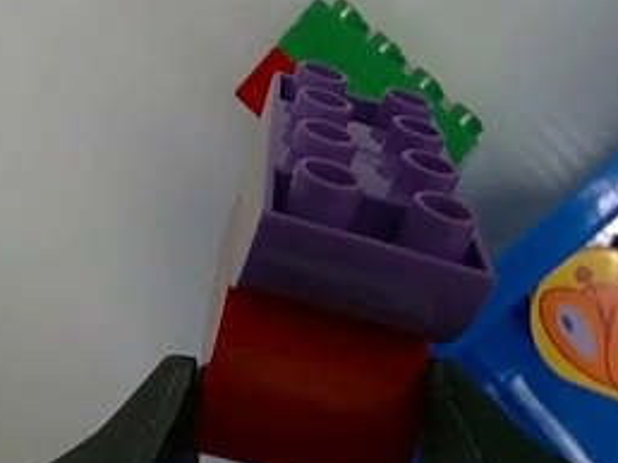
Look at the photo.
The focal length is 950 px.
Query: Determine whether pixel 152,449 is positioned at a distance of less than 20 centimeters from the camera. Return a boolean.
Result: true
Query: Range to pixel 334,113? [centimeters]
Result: 14.8 centimeters.
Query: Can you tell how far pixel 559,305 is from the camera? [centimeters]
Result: About 25.5 centimeters.
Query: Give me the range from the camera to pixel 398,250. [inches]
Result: Looks like 4.7 inches.
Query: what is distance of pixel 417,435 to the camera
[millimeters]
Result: I'd estimate 133 millimeters.
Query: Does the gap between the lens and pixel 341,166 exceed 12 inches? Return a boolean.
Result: false
